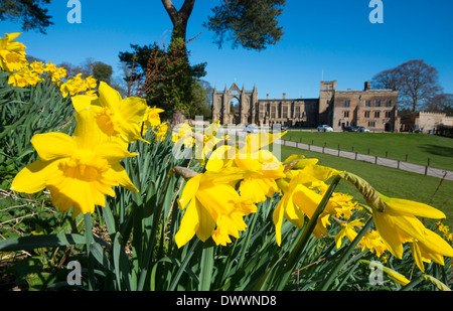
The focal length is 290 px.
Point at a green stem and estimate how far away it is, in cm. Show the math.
Position in the image: (152, 236)
Opposite edges: (139, 290), (169, 173)
Apparent size = sqrt((169 - 139)^2 + (290 - 173)^2) = 121 px
Real size ≈ 11.0 cm
Distance = focal length * real size / apparent size = 290 * 11.0 / 121 = 26.4 cm
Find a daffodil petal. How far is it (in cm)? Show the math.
Position in the image: (412, 208)
Opposite edges: (381, 196), (444, 215)
Apparent size = sqrt((444 - 381)^2 + (215 - 196)^2) = 66 px
Real size ≈ 4.7 cm
Distance = focal length * real size / apparent size = 290 * 4.7 / 66 = 20.7 cm
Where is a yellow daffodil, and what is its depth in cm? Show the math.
Position in the image: (76, 167)
Opposite edges: (15, 176), (135, 154)
Apparent size = sqrt((135 - 15)^2 + (176 - 154)^2) = 122 px
Real size ≈ 8.8 cm
Distance = focal length * real size / apparent size = 290 * 8.8 / 122 = 20.9 cm
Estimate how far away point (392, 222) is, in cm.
20.9
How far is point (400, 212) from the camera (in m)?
0.204
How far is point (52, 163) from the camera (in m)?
0.208
